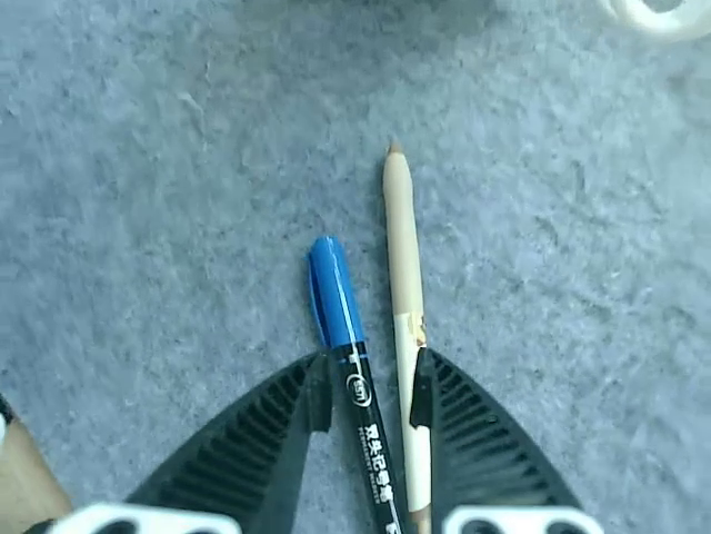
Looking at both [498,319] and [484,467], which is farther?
[498,319]

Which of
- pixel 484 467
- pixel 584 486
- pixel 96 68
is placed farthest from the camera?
pixel 96 68

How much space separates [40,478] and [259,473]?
13.2 centimetres

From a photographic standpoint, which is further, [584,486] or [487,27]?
[487,27]

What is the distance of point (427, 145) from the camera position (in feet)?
0.669

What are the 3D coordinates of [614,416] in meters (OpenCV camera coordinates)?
(0.086, 0.052, 0.176)

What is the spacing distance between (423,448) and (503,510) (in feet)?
0.319

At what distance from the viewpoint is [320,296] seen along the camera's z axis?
17.9cm

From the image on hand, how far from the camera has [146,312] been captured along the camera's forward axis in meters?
0.188

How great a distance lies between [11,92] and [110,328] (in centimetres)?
11.7

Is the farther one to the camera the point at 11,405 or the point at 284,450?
the point at 11,405

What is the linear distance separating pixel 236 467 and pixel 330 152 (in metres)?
0.142

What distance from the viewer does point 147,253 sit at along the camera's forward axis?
194mm

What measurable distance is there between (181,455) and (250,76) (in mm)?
171

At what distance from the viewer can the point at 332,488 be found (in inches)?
6.80

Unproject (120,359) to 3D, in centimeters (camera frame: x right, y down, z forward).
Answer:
(-9.1, 3.4, 18.4)

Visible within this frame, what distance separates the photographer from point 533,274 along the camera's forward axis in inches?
7.43

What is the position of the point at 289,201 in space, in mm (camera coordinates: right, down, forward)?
(-32, -26, 199)

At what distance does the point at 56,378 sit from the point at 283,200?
106 millimetres

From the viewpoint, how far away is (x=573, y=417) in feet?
0.577

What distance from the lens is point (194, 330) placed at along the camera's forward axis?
186mm

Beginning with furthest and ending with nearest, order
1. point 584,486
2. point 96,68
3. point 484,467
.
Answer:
point 96,68 > point 584,486 > point 484,467

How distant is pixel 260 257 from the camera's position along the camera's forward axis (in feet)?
0.633
